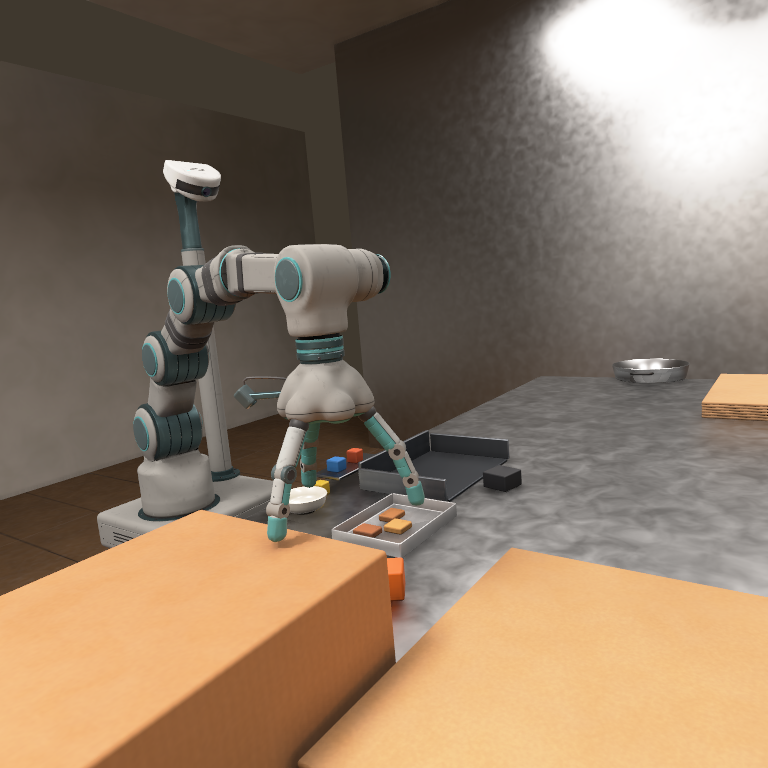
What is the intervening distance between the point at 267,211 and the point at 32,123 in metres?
2.474

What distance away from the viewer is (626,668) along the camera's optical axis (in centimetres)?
61.9

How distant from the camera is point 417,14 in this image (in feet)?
13.621

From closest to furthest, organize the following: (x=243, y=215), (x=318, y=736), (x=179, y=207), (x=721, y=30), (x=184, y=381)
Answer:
(x=318, y=736)
(x=184, y=381)
(x=179, y=207)
(x=721, y=30)
(x=243, y=215)

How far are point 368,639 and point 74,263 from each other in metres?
5.098

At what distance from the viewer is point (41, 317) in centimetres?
469.4

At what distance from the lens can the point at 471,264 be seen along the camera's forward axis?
167.77 inches

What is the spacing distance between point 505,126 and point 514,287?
3.445 ft

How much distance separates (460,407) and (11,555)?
9.937 feet

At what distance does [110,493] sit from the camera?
14.524ft

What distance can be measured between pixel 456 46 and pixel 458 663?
4.273 meters

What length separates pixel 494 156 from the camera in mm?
4025

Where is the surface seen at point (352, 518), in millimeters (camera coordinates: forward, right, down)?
(1124, -59, 252)

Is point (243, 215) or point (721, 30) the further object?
point (243, 215)

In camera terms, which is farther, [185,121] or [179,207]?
[185,121]

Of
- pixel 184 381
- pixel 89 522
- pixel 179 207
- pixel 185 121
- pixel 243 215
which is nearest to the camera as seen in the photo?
pixel 184 381

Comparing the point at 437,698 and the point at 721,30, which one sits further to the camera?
the point at 721,30

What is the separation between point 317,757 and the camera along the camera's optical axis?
1.755ft

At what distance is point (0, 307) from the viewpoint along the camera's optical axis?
4452 mm

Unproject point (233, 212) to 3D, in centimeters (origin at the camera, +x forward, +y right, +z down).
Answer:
(624.1, -156.6, -178.4)

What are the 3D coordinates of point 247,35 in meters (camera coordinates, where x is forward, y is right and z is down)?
(4.286, -0.975, -2.490)

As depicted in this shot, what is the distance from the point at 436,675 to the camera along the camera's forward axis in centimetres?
63.2

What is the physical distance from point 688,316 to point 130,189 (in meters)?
4.583
